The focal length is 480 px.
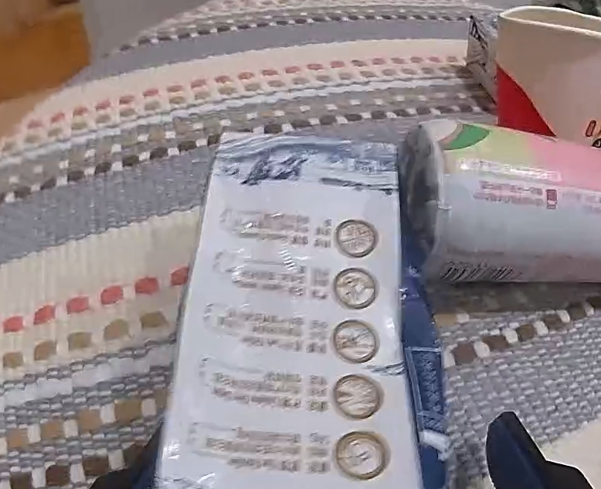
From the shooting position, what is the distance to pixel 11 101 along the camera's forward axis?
71.04 inches

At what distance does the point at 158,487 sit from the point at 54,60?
2.494 m

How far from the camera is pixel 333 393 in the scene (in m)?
0.094

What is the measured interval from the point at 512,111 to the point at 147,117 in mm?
181

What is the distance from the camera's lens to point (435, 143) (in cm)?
13.7

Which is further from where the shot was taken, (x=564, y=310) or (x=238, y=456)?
(x=564, y=310)

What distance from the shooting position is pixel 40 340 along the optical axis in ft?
0.500

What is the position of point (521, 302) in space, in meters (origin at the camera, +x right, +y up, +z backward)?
(0.085, -0.021, -0.169)

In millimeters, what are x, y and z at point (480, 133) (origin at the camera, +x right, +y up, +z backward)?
(56, 37, -142)

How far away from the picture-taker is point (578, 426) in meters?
0.135

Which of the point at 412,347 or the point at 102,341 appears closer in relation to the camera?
the point at 412,347

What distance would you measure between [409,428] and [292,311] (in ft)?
0.119

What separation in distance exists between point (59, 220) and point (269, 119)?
0.113 metres

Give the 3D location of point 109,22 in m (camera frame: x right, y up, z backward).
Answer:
(-0.694, 0.811, -1.485)

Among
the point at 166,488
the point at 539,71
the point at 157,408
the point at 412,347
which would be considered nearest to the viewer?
the point at 166,488

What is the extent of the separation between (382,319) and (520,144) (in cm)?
8.0

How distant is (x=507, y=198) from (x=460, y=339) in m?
0.054

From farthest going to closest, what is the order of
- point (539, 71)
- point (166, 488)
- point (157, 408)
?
1. point (539, 71)
2. point (157, 408)
3. point (166, 488)

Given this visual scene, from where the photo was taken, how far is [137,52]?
298mm

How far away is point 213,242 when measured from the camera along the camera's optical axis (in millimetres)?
117

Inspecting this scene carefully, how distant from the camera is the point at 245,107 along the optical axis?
24.6 centimetres

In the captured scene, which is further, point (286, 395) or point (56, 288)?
point (56, 288)

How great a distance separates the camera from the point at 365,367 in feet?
0.321
